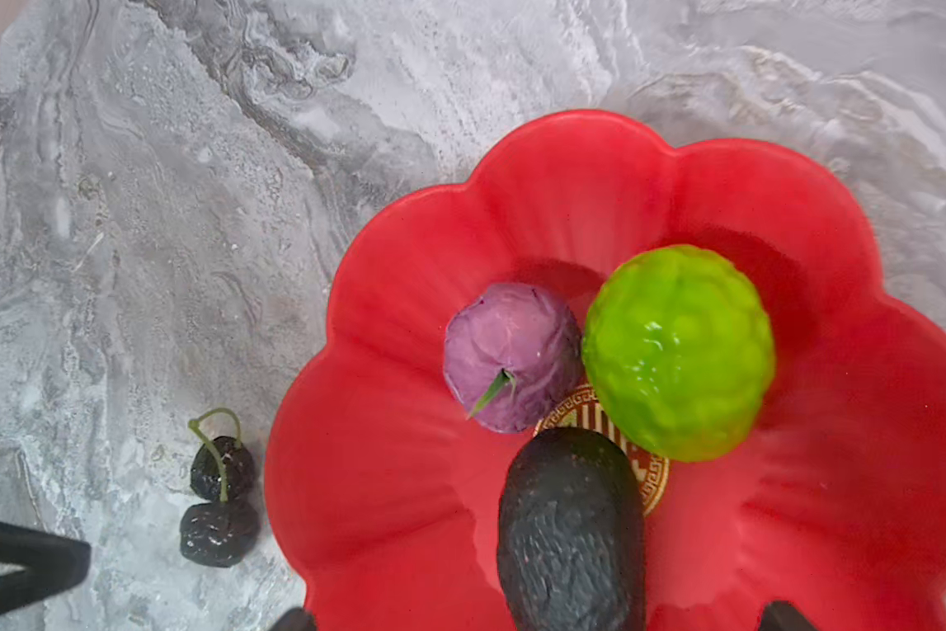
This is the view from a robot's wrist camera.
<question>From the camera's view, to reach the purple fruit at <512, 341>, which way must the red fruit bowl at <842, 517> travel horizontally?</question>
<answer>left</answer>
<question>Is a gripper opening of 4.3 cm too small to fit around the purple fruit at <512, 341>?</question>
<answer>yes</answer>
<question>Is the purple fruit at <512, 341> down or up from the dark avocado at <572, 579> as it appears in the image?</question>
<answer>up</answer>
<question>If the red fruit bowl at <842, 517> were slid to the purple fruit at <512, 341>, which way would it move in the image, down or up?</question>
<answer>up</answer>
